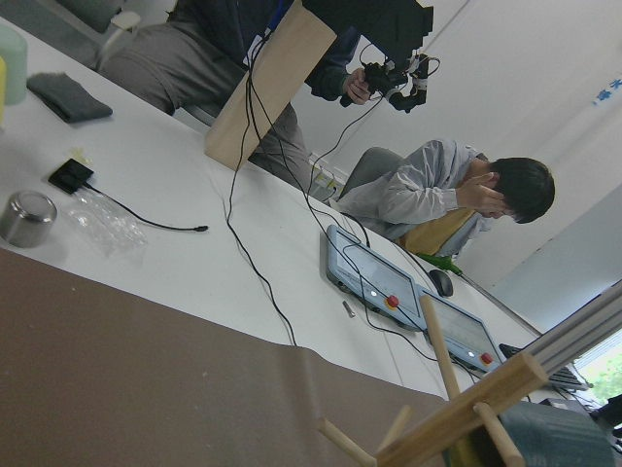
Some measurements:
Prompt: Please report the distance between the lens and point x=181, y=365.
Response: 47.1cm.

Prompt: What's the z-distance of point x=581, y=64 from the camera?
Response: 287.0cm.

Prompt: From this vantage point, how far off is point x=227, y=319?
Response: 61.8cm.

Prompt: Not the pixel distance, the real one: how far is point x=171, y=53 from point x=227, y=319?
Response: 90.8cm.

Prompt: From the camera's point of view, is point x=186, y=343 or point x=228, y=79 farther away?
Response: Point x=228, y=79.

